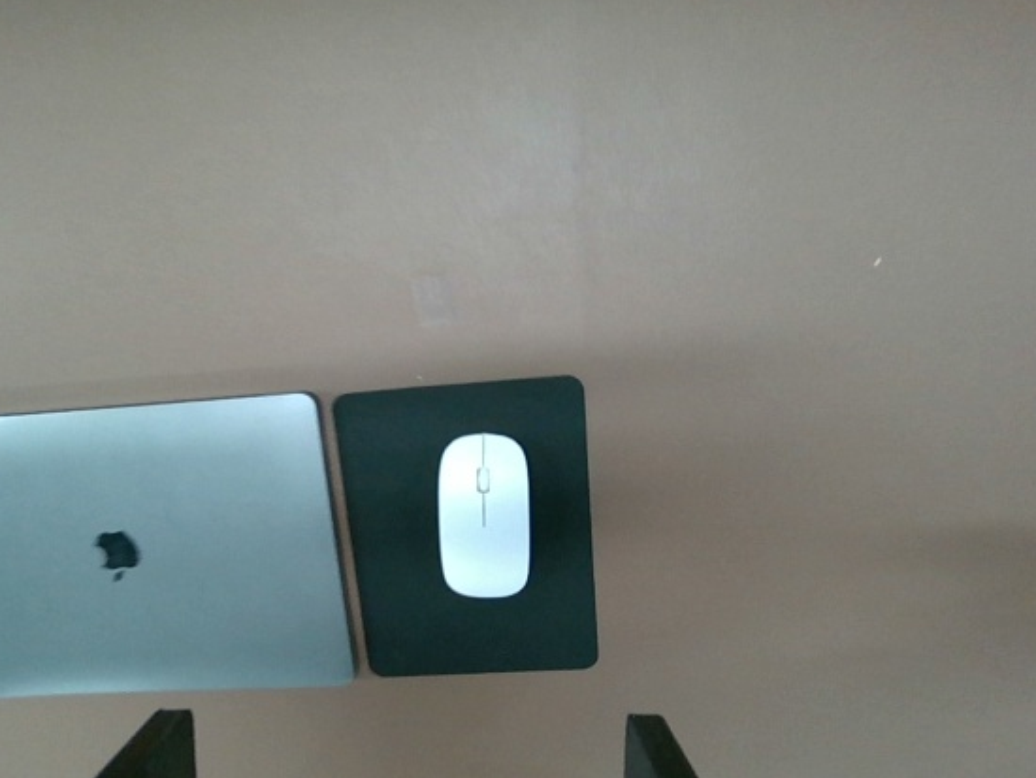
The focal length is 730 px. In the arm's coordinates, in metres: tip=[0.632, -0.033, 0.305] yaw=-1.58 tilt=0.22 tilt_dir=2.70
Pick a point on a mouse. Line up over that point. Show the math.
Mouse: at (483, 466)
Where the gripper would land: (487, 413)
Offset right in the picture ≈ -0.003 m
Offset up in the picture ≈ -0.033 m
Picture right, in the arm's axes = (cos(yaw), sin(yaw)) = (cos(-1.58), sin(-1.58)) = (-0.009, -1.000)
Picture up, in the arm's axes = (-sin(yaw), cos(yaw)) = (1.000, -0.009)
Move = offset right × picture right + offset up × picture up = -0.003 × (-0.009, -1.000) + (-0.033) × (1.000, -0.009) = (-0.033, 0.003) m
Target = tip + move = (0.632, -0.033) + (-0.033, 0.003) = (0.599, -0.030) m
Length of the move = √((-0.033)² + 0.003²) = 0.033 m
Lined up before moving (within 0.02 m)? 0.033 ≥ 0.02, so no
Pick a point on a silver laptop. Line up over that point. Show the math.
Silver laptop: at (132, 549)
Where the gripper would land: (487, 413)
Offset right in the picture ≈ -0.244 m
Offset up in the picture ≈ -0.093 m
Picture right, in the arm's axes = (cos(yaw), sin(yaw)) = (cos(-1.58), sin(-1.58)) = (-0.009, -1.000)
Picture up, in the arm's axes = (-sin(yaw), cos(yaw)) = (1.000, -0.009)
Move = offset right × picture right + offset up × picture up = -0.244 × (-0.009, -1.000) + (-0.093) × (1.000, -0.009) = (-0.091, 0.245) m
Target = tip + move = (0.632, -0.033) + (-0.091, 0.245) = (0.541, 0.212) m
Length of the move = √((-0.091)² + 0.245²) = 0.261 m
Lined up before moving (within 0.02 m)? 0.261 ≥ 0.02, so no
